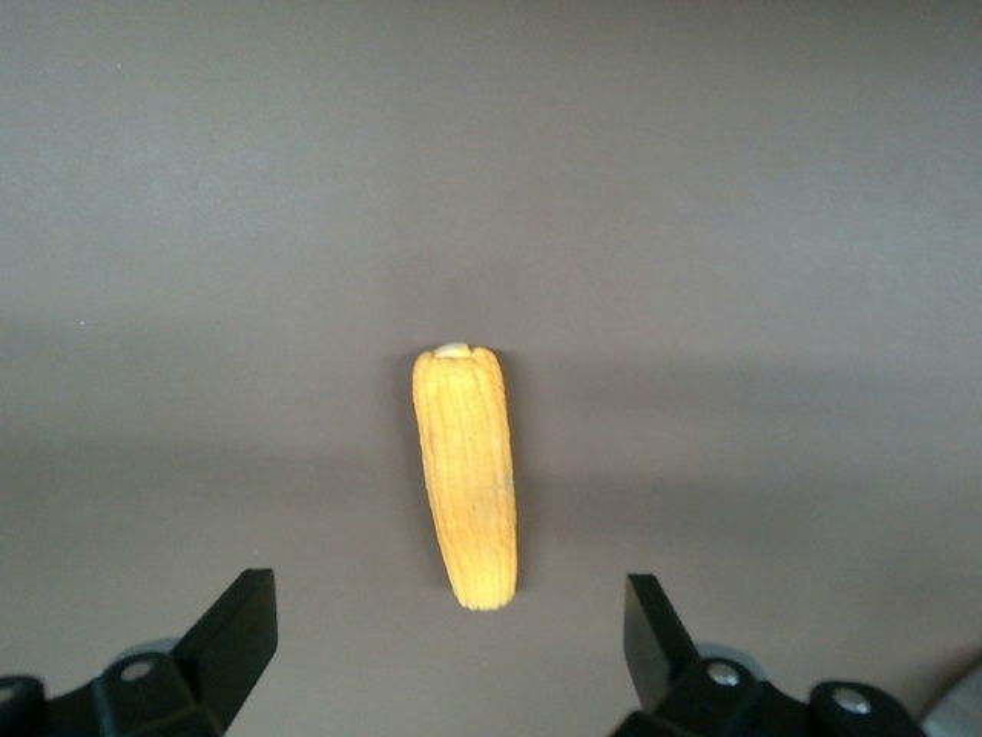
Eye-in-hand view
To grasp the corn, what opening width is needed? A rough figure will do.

48 millimetres

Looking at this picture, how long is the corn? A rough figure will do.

156 millimetres

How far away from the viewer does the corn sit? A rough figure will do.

321 millimetres

